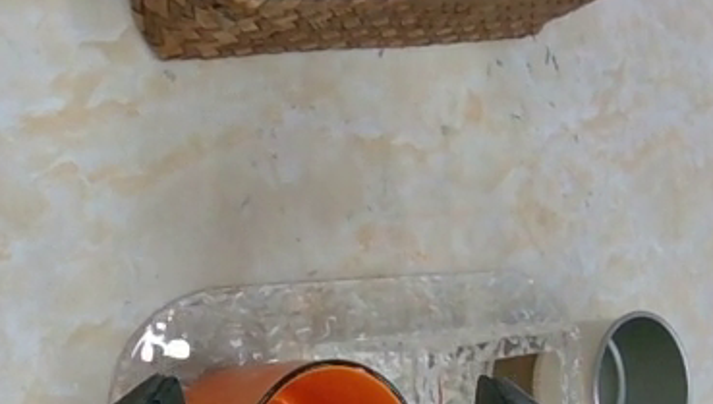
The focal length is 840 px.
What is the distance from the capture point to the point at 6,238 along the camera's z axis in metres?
0.338

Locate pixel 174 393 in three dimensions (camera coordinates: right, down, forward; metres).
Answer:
(-0.031, 0.032, 0.137)

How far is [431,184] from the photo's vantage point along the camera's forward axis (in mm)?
475

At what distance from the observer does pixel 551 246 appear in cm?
52.3

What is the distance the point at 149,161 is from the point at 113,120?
0.94 inches

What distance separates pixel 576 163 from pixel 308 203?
208 millimetres

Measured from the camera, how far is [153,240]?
1.227 feet

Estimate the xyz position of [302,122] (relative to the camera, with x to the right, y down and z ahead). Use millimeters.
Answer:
(-28, -39, 431)

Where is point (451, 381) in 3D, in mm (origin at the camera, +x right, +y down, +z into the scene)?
(52, 99, 453)

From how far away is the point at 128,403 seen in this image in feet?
0.403

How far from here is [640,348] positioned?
454 mm

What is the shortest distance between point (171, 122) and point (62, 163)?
2.17 inches

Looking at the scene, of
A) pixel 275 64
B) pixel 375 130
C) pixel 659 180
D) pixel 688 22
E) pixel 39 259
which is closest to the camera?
pixel 39 259

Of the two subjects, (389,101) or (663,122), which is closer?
(389,101)

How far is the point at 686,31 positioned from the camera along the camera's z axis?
2.095ft

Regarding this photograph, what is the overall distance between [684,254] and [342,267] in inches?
11.59

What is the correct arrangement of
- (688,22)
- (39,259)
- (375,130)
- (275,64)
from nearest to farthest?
(39,259), (275,64), (375,130), (688,22)

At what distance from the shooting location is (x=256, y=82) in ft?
1.370

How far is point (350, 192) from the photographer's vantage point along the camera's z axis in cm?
44.2

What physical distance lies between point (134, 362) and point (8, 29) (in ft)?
0.493

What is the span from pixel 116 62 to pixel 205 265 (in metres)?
0.099

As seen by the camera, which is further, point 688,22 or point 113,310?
point 688,22

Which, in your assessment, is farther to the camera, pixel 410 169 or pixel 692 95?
pixel 692 95
